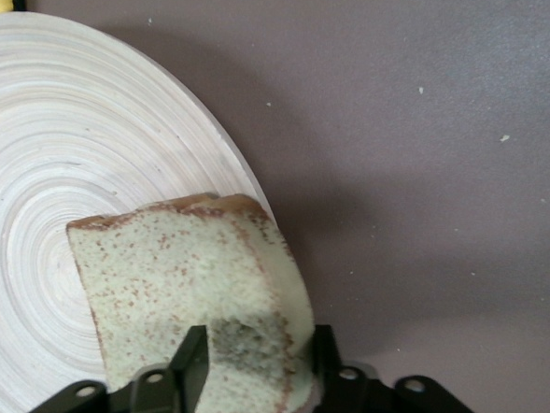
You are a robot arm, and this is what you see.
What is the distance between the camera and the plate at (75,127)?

roughly 0.207 metres

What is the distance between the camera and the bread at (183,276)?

roughly 0.162 metres

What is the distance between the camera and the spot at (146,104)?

roughly 0.182 metres

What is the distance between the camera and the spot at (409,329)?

roughly 0.181 metres

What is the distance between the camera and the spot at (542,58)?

roughly 0.147 metres

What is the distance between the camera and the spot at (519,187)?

roughly 0.157 metres

